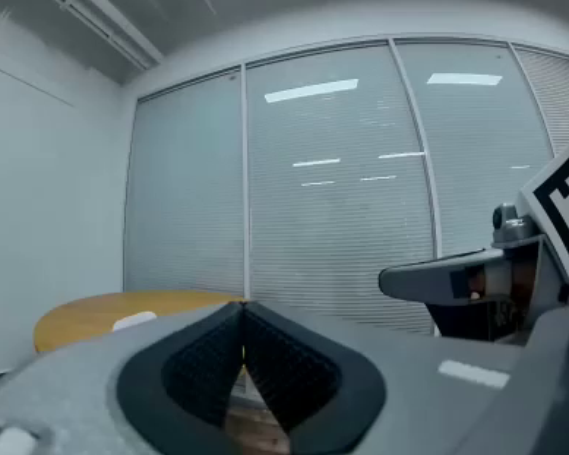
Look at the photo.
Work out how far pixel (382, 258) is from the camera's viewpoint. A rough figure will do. 1.2 m
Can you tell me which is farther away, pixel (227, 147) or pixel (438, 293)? Pixel (227, 147)
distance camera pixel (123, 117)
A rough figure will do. 1.6 m
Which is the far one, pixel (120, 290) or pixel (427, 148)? Pixel (120, 290)
